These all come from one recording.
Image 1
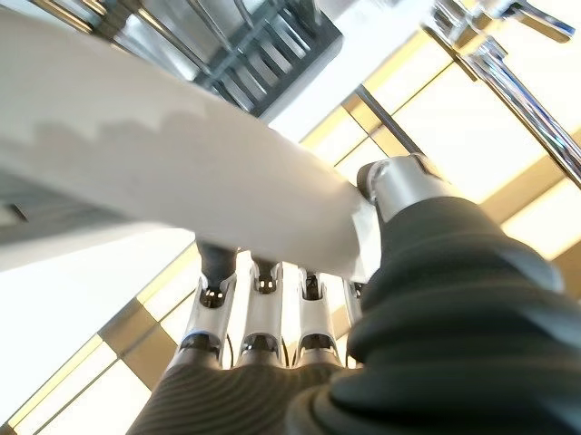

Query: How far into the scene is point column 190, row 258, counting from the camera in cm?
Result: 48.3 cm
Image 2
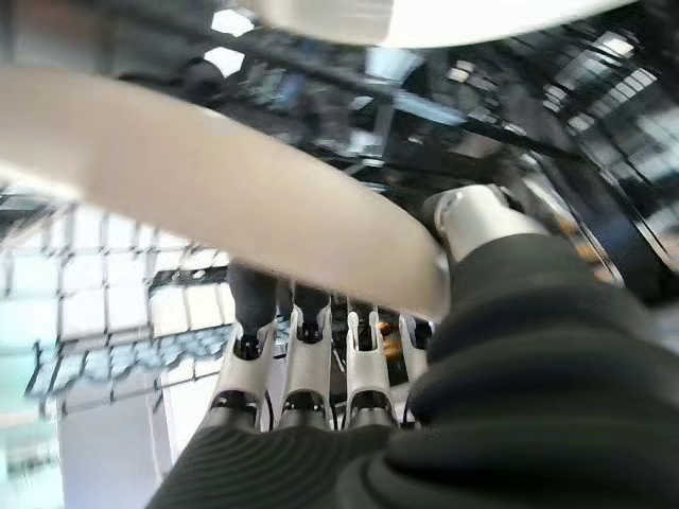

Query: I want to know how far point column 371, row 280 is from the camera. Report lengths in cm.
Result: 7.8 cm
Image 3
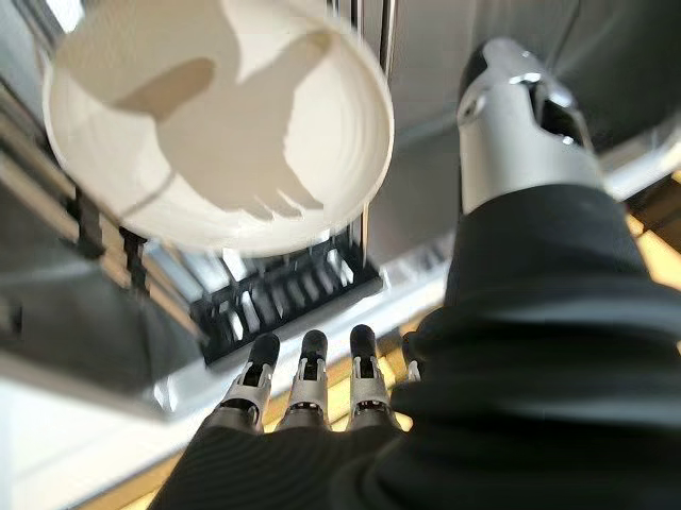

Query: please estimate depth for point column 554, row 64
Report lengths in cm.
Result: 53.3 cm
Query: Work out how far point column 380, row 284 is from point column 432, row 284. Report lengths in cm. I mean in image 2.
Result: 1.5 cm
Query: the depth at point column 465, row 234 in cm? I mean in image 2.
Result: 7.5 cm
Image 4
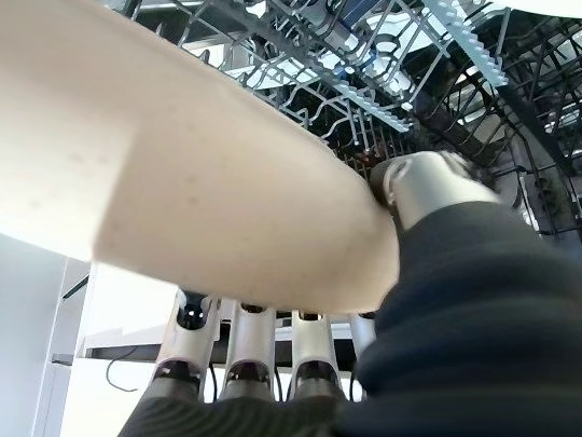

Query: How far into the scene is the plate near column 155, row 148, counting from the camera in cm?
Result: 6.3 cm
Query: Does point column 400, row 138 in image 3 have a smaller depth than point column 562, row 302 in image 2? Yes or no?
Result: No
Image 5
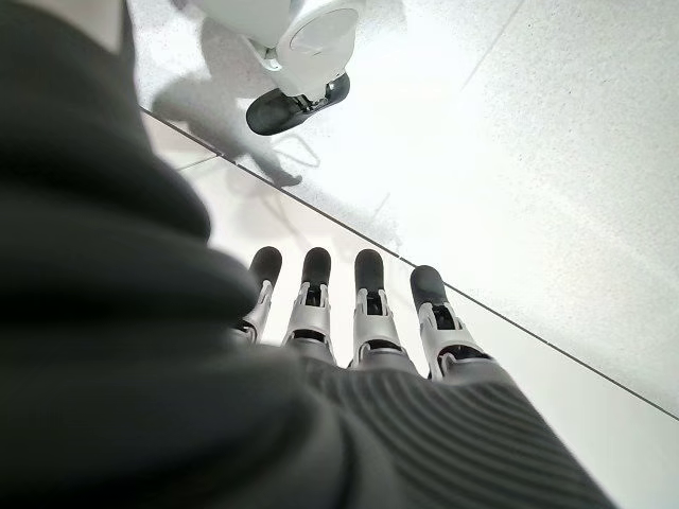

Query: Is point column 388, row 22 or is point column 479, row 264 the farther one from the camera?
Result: Point column 479, row 264
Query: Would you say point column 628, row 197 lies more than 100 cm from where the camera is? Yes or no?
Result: No
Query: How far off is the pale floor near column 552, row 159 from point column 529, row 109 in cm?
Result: 10.9 cm
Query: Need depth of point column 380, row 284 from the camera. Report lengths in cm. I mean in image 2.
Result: 7.9 cm
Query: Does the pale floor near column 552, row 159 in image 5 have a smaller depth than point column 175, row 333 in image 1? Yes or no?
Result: No
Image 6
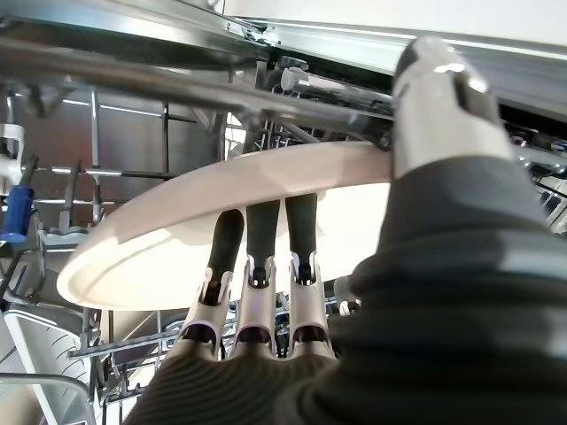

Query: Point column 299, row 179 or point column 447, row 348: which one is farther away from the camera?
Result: Point column 299, row 179
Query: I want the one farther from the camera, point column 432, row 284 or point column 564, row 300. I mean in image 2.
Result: Point column 432, row 284
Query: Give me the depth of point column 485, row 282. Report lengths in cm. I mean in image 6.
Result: 4.1 cm
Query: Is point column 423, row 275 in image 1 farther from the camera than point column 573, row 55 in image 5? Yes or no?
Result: No
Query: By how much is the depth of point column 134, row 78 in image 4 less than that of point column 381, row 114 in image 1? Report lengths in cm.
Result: 36.1 cm
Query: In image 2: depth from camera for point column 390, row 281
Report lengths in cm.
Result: 7.9 cm
